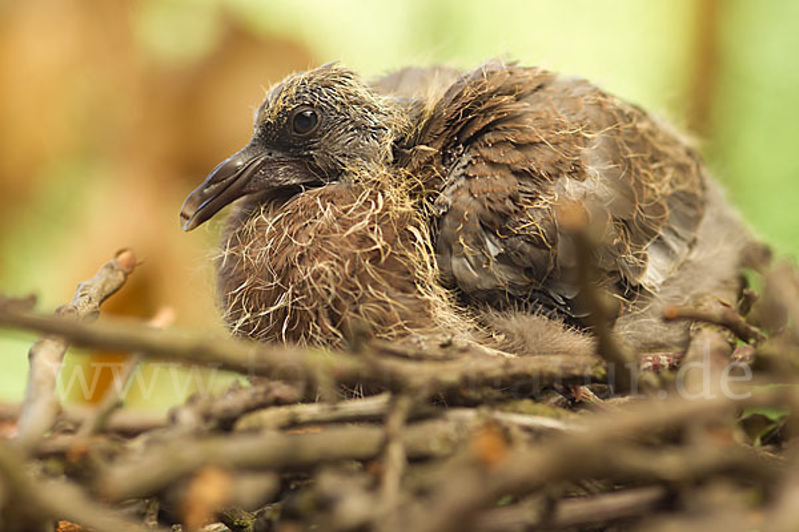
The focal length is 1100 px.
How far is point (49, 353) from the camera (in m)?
0.318
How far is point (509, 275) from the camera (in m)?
0.367
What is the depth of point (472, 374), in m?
0.300
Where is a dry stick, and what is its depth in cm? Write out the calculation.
Pixel: (270, 452)
Edge pixels: (100, 476), (473, 423)
Size in pixels = sqrt((473 - 100)**2 + (476 - 423)**2) = 377 px
True size ~ 9.5 cm
Distance = focal length * true size / size in pixels = 1100 * 9.5 / 377 = 27.7 cm
